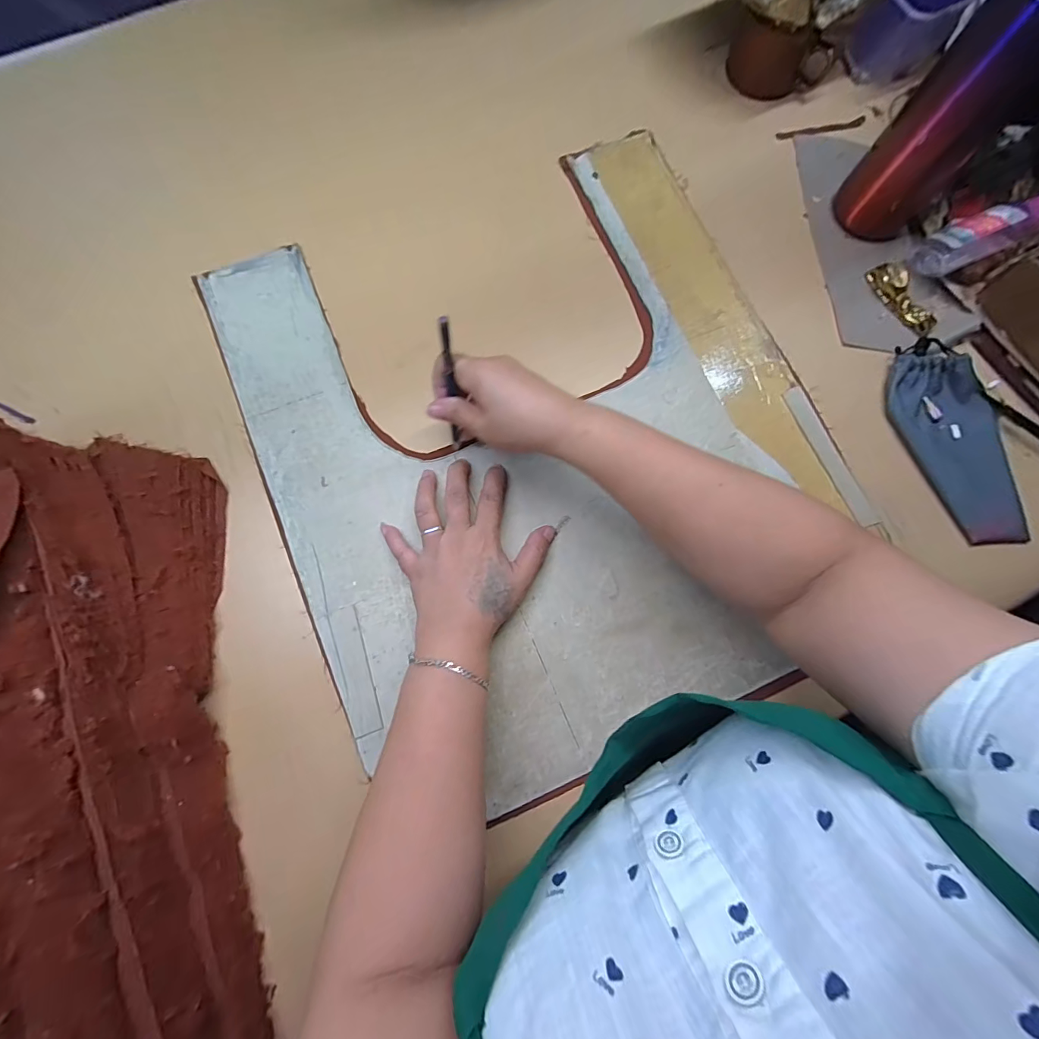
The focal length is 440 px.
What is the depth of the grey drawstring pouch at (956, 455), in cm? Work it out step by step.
Opposite edges: (905, 348), (1015, 545)
True size across the view ≈ 19.8 cm
Size in the image = √((1015 − 905)² + (545 − 348)²) = 226 px
Depth = focal length × true size / size in the image = 440 × 19.8 / 226 = 38.5 cm
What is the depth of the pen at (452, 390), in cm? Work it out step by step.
Opposite edges: (442, 316), (461, 445)
True size across the view ≈ 9.6 cm
Size in the image = √((461 − 442)² + (445 − 316)²) = 130 px
Depth = focal length × true size / size in the image = 440 × 9.6 / 130 = 32.5 cm
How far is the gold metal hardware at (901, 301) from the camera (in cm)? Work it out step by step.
Opposite edges: (881, 264), (924, 337)
True size across the view ≈ 8.0 cm
Size in the image = √((924 − 881)² + (337 − 264)²) = 85 px
Depth = focal length × true size / size in the image = 440 × 8.0 / 85 = 41.4 cm
